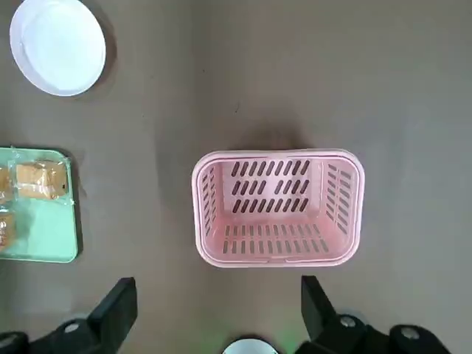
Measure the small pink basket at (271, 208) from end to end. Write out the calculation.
Real size: about 27.2 cm
Edge pixels: (194, 209), (362, 207)
Size in the image = sqrt((362 - 194)^2 + (209 - 207)^2) = 168 px
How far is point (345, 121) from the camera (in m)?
0.568
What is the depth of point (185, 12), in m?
0.532
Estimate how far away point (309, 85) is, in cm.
55.5
